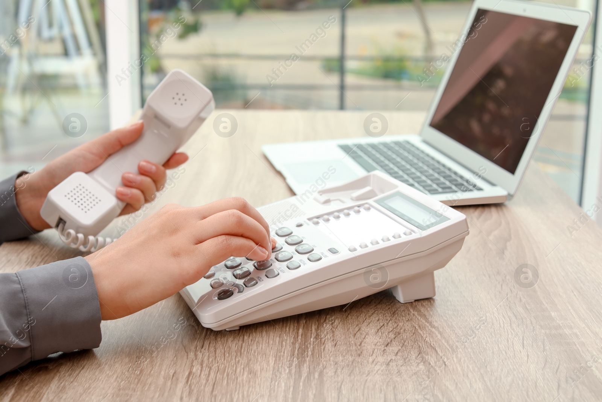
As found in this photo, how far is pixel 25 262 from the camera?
2.06 ft

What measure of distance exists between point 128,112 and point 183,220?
161cm

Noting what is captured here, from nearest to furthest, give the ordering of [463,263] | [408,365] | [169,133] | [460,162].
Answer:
[408,365] < [463,263] < [169,133] < [460,162]

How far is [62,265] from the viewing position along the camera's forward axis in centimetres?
49

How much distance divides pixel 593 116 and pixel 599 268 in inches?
58.9

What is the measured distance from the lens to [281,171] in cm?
90

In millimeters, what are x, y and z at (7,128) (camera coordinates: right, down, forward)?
(-1374, -338, 2340)

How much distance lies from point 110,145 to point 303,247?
0.40 m

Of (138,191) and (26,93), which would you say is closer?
(138,191)

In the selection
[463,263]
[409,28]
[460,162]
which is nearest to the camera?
[463,263]

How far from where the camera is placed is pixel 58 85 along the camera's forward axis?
232cm

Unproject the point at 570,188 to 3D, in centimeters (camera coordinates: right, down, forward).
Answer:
(112, -5, 208)

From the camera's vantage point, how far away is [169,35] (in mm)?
2143

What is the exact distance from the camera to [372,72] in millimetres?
2318

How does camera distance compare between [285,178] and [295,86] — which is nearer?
[285,178]

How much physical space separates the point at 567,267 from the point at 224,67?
1.90 m

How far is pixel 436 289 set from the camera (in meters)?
0.58

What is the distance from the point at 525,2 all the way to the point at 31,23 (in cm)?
209

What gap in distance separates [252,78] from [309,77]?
0.27m

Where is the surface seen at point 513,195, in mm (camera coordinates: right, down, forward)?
(338, -8, 795)

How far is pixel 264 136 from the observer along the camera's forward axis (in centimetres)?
113

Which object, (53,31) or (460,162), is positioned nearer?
(460,162)

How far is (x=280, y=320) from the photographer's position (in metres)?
0.51
